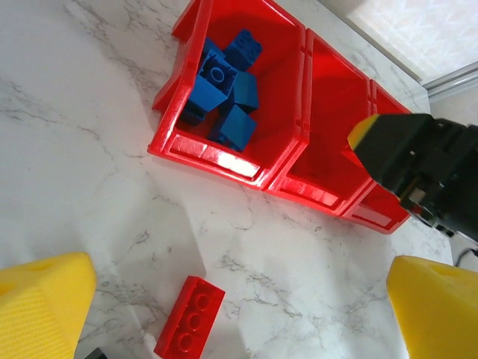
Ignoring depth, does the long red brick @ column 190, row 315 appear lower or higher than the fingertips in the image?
lower
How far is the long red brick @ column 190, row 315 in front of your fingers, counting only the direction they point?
8.1cm
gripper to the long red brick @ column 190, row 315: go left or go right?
left
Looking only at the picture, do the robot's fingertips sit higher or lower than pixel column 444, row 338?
higher
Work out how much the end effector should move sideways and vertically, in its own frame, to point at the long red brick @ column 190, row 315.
left: 4.1cm and down: 14.0cm
